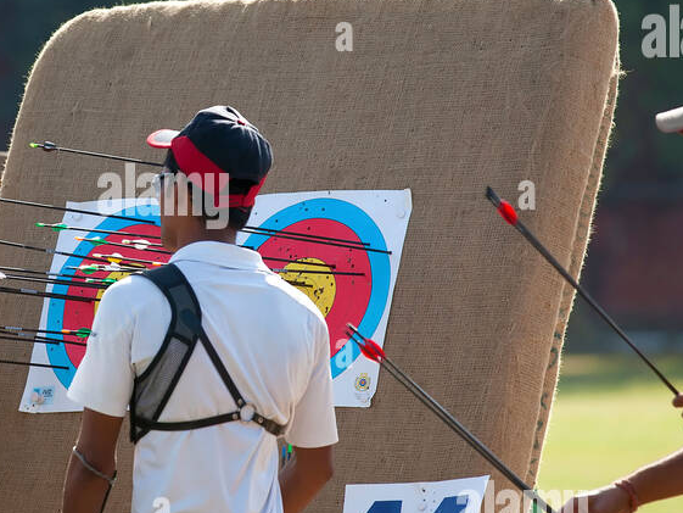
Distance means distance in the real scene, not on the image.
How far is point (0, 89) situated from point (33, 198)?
155 feet

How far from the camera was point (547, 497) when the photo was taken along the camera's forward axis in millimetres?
7510

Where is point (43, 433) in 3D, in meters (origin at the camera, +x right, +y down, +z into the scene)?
(-0.77, 0.46, 8.96)

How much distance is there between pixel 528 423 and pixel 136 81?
2.18 m

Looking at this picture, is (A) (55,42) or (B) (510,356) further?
(A) (55,42)

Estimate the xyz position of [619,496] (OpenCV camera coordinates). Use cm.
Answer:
(53, 46, 673)

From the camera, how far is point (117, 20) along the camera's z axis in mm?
9870

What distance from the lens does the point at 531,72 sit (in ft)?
26.7

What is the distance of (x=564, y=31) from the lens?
8131mm

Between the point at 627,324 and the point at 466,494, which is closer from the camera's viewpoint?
the point at 466,494

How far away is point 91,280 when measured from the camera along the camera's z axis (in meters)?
8.73

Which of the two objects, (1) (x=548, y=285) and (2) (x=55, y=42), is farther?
(2) (x=55, y=42)

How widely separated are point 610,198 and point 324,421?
5024cm

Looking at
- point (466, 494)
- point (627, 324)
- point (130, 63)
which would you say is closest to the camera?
point (466, 494)

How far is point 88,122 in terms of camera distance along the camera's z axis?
963cm

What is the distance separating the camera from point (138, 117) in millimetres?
9421

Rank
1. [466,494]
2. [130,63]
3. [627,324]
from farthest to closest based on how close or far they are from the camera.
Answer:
[627,324] > [130,63] > [466,494]

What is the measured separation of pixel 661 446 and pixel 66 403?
16.4 metres

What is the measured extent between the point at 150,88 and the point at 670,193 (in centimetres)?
4764

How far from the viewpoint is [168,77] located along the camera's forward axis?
9.43 m

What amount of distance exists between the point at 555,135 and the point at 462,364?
1.87 ft

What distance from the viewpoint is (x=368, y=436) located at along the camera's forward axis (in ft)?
26.7

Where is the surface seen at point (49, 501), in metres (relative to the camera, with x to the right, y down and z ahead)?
(-0.75, 0.62, 8.83)
